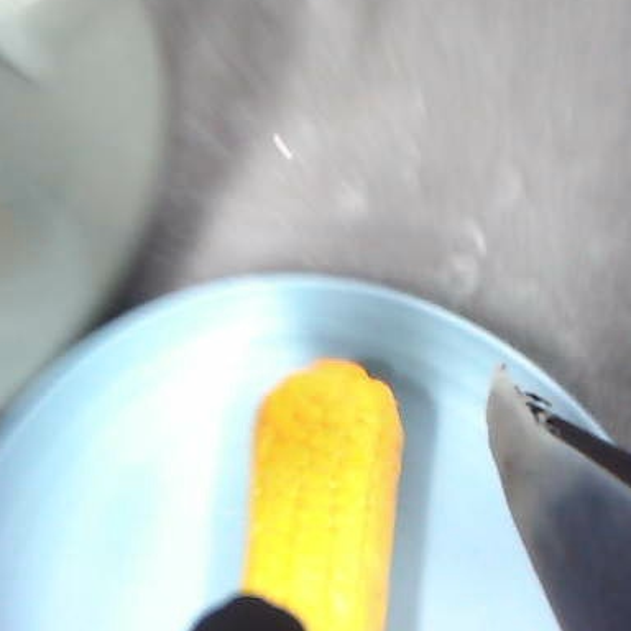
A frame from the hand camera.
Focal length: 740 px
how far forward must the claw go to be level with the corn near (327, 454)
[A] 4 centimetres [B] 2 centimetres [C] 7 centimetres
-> [A]
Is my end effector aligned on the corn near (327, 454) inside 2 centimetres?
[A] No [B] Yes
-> [A]
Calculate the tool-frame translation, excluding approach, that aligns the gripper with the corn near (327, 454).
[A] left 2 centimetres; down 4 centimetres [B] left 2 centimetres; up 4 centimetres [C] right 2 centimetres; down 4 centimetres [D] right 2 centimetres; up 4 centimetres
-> [C]
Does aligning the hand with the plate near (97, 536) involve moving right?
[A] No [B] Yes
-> [A]
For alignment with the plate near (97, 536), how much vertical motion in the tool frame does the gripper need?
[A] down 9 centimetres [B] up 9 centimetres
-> [A]
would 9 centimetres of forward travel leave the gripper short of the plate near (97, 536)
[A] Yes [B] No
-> [B]
